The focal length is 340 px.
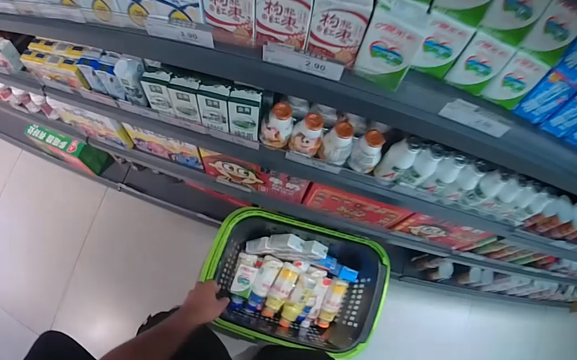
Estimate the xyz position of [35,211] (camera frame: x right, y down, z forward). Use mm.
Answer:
(-1118, 178, 1215)

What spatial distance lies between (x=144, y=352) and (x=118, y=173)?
1.02 m

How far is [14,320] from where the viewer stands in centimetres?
119.0

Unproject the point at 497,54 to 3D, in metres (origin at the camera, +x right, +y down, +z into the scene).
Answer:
(0.280, -0.149, 0.359)

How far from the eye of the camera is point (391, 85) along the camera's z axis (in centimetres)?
41.3

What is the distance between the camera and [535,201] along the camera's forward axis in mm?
583

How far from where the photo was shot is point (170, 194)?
132.1 centimetres

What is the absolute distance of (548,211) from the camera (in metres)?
0.60

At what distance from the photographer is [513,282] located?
45.10 inches

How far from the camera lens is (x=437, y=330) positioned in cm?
138.3

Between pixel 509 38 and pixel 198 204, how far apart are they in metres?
1.23

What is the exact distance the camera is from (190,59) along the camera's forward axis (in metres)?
0.56

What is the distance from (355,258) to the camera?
1.15 meters

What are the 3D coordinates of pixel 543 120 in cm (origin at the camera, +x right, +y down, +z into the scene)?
(41.2, -7.5, 42.2)
